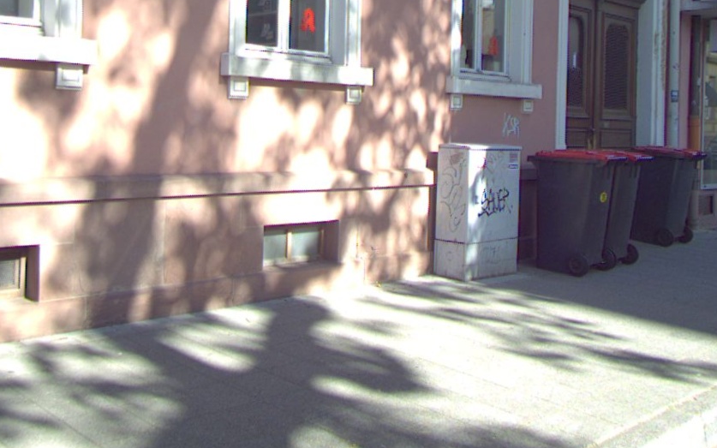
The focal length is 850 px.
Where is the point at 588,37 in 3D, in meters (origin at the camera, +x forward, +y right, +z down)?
(9.79, 2.54, -2.02)

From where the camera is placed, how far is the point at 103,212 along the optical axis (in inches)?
193

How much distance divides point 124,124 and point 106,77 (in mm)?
306

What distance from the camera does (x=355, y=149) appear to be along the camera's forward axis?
666cm

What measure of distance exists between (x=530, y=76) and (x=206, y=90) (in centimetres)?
402

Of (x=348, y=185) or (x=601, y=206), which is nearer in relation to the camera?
(x=348, y=185)

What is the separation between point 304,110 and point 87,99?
5.93ft

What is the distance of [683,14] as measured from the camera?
10.7 m

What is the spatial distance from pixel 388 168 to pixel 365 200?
13.2 inches

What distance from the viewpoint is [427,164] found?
731 centimetres

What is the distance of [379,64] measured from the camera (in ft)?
22.2

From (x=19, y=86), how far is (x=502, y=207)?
14.3 ft

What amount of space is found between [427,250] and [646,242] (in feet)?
11.6

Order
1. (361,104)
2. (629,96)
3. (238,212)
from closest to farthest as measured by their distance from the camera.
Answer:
1. (238,212)
2. (361,104)
3. (629,96)

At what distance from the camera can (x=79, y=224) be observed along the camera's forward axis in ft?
15.7

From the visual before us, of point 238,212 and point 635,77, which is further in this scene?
point 635,77

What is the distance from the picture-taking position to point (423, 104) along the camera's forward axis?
7230mm

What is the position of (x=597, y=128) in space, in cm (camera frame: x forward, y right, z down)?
(1002, 267, -107)

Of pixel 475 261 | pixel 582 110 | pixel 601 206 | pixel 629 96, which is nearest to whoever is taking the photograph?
pixel 475 261

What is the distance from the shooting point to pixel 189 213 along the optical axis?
5.41 meters

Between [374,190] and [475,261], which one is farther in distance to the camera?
[475,261]

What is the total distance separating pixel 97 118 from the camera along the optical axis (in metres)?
4.89

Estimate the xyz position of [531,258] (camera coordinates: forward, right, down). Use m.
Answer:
(8.37, 1.59, 0.29)
